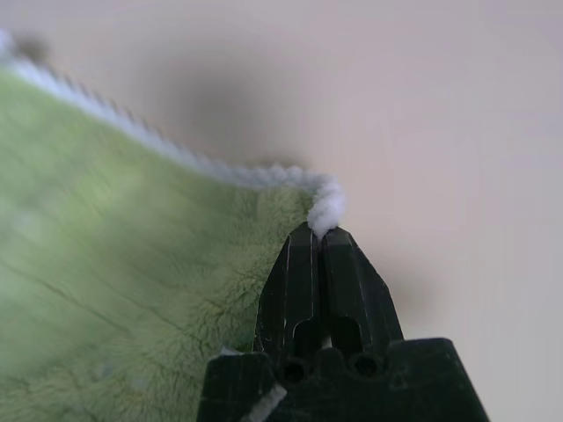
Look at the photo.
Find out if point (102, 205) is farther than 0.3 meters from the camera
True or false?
false
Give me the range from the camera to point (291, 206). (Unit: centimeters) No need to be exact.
13
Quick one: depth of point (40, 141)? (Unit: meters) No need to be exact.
0.14
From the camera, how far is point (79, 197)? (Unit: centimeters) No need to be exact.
14
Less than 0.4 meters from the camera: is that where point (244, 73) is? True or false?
true
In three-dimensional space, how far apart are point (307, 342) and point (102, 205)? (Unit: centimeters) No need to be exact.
10
